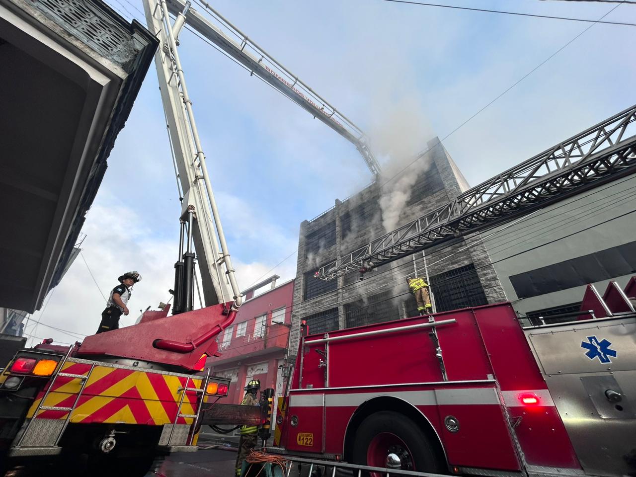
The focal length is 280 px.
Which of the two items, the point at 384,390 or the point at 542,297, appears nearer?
the point at 384,390

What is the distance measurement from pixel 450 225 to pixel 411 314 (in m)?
4.62

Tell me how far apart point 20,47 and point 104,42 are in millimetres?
841

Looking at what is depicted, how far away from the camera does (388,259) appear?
39.2 ft

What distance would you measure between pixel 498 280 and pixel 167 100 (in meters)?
11.6

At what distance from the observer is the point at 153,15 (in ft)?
20.8

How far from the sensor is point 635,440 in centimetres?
272

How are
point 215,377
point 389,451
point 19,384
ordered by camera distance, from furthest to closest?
point 389,451 > point 215,377 > point 19,384

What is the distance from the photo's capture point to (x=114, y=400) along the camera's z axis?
2480 mm

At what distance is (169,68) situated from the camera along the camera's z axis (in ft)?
18.8

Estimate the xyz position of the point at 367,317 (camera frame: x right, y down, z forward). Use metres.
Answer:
(2.55, 4.06, 14.19)

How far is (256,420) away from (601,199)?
12.6 meters

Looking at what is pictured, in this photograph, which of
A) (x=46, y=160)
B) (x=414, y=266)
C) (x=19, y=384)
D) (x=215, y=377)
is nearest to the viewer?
(x=19, y=384)

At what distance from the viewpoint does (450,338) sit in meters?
3.91

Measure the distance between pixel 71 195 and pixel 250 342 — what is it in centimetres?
1674

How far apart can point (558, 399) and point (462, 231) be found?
7.44 metres

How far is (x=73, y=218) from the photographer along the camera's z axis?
19.6 feet

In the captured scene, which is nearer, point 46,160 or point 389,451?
point 389,451

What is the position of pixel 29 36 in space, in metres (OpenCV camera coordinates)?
(-3.27, -2.29, 3.12)

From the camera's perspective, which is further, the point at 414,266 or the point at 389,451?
the point at 414,266

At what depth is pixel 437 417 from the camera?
342cm

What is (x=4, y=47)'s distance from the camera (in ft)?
11.0

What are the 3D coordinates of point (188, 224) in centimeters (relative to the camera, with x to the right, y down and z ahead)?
(-201, -22, 427)
